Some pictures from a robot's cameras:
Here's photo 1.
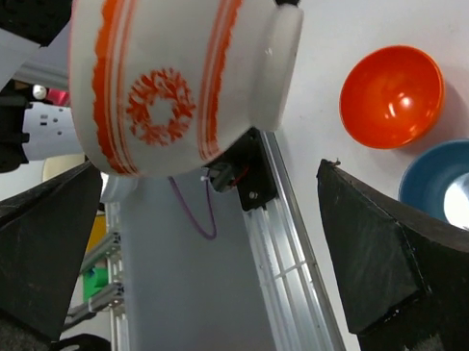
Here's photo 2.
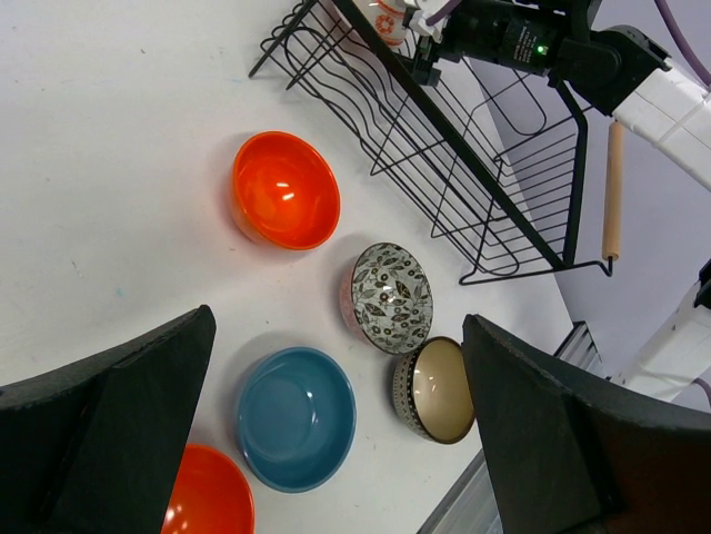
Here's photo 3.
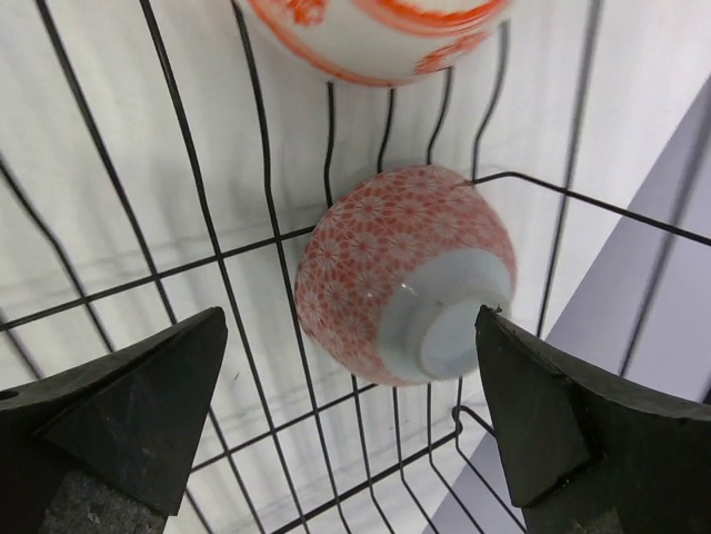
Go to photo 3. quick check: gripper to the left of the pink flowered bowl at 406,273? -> yes
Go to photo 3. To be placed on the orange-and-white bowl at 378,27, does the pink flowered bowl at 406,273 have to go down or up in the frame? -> up
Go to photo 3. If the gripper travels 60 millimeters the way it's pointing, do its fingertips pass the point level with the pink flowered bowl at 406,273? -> yes
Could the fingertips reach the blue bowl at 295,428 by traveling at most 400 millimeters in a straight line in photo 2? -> yes
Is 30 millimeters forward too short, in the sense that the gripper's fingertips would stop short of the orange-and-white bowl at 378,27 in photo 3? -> yes
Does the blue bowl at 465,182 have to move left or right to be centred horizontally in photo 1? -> left
